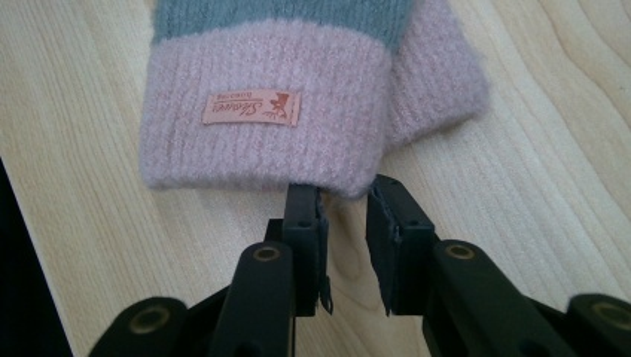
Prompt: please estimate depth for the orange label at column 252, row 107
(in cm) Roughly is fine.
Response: I'd estimate 10 cm.

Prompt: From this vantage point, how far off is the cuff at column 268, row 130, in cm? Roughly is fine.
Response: It's roughly 10 cm from the lens.

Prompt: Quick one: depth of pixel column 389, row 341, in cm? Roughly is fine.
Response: Roughly 12 cm from the viewpoint.

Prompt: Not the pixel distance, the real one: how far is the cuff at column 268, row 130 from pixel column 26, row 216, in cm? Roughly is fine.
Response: roughly 11 cm

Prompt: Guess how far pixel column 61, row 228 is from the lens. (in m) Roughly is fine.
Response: Around 0.13 m.

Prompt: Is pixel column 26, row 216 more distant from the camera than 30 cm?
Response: No.

